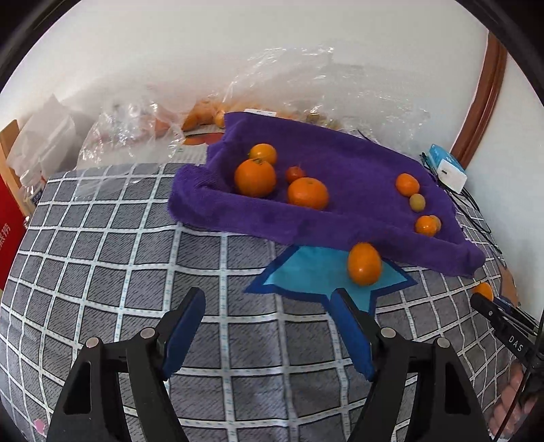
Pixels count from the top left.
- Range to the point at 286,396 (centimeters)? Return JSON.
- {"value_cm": 10.6}
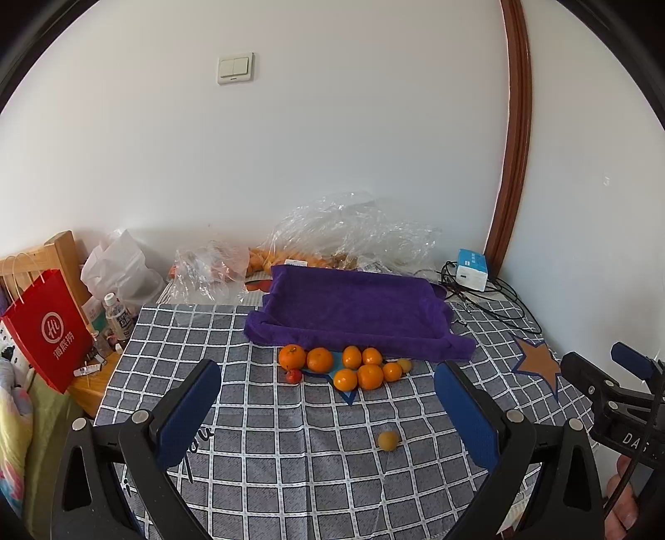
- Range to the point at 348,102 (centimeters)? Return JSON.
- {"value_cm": 49.9}
